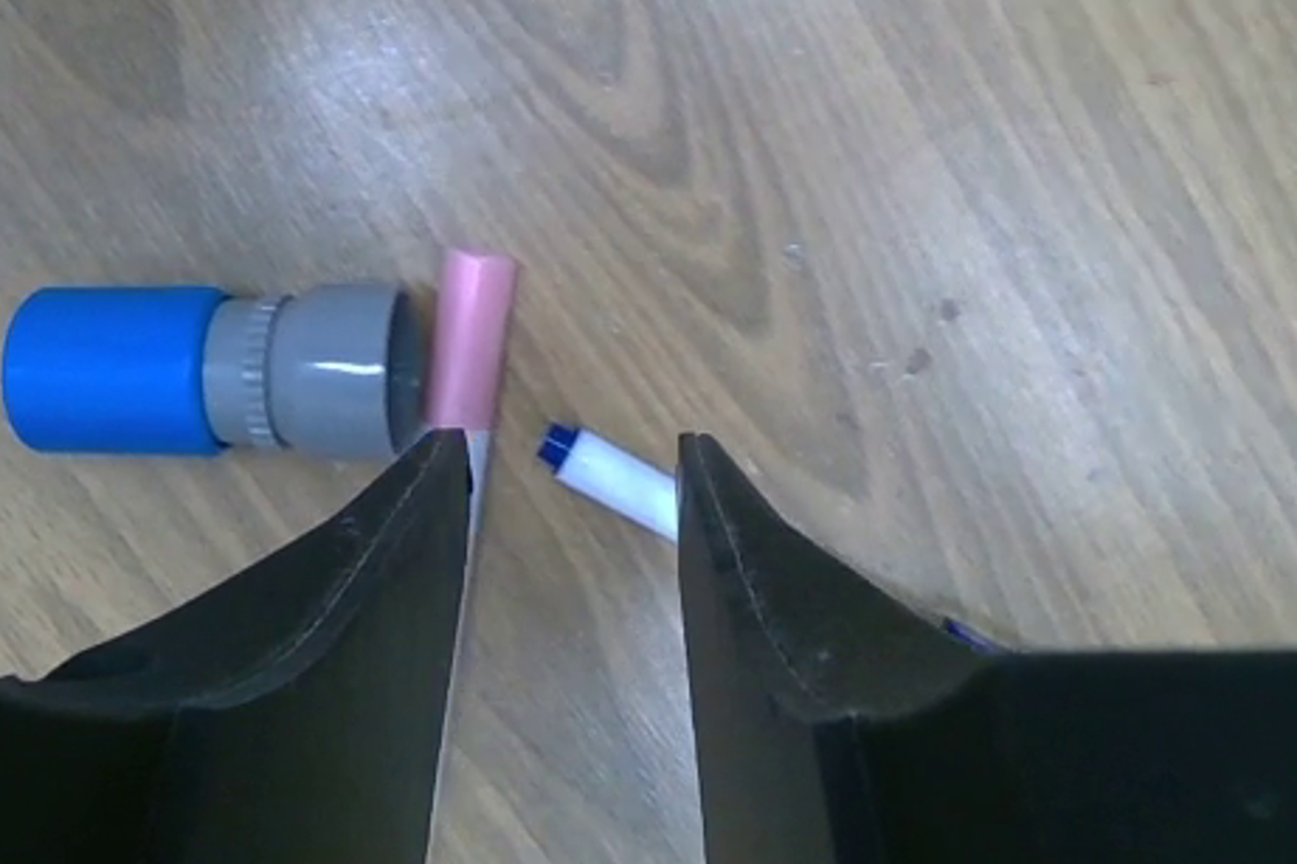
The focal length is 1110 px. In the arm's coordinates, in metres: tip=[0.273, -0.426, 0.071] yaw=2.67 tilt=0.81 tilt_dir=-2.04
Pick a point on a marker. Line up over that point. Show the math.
Marker: at (595, 468)
Spot straight below the gripper: (585, 406)
Error right in the picture ≈ 0.002 m
Error up in the picture ≈ -0.010 m
Picture right, in the arm's axes = (cos(yaw), sin(yaw)) = (cos(2.67), sin(2.67)) = (-0.891, 0.454)
Picture up, in the arm's axes = (-sin(yaw), cos(yaw)) = (-0.454, -0.891)
Move = error right * picture right + error up * picture up = 0.002 * (-0.891, 0.454) + (-0.010) * (-0.454, -0.891) = (0.003, 0.010) m
Goal = tip + move = (0.273, -0.426) + (0.003, 0.010) = (0.276, -0.416) m
Length of the move = sqrt(0.003^2 + 0.010^2) = 0.010 m
Lined up before moving (within 0.02 m)? 0.010 < 0.02, so yes
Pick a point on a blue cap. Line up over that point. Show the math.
Blue cap: at (99, 375)
Spot straight below the gripper: (585, 406)
Error right in the picture ≈ -0.073 m
Error up in the picture ≈ 0.009 m
Picture right, in the arm's axes = (cos(yaw), sin(yaw)) = (cos(2.67), sin(2.67)) = (-0.891, 0.454)
Picture up, in the arm's axes = (-sin(yaw), cos(yaw)) = (-0.454, -0.891)
Move = error right * picture right + error up * picture up = -0.073 * (-0.891, 0.454) + 0.009 * (-0.454, -0.891) = (0.061, -0.041) m
Goal = tip + move = (0.273, -0.426) + (0.061, -0.041) = (0.334, -0.467) m
Length of the move = sqrt(0.061^2 + (-0.041)^2) = 0.073 m
Lined up before moving (within 0.02 m)? 0.073 >= 0.02, so no
